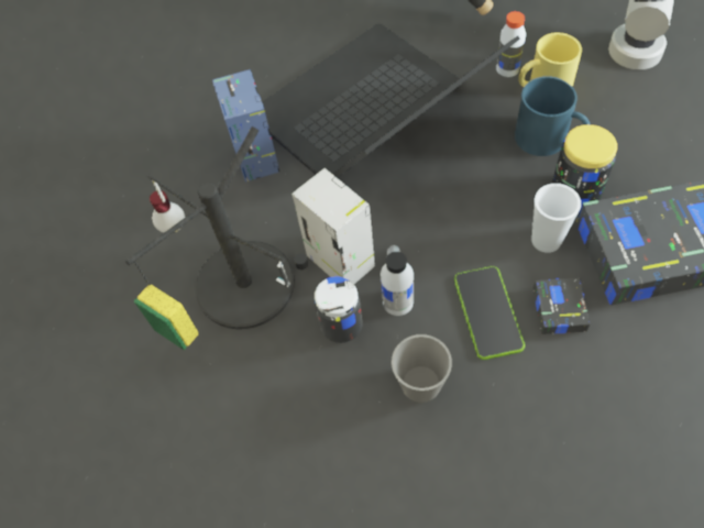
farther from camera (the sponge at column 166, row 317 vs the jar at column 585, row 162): The jar
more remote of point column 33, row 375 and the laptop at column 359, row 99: The laptop at column 359, row 99
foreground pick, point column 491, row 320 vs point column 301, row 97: Point column 491, row 320
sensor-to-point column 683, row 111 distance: 1.27 m
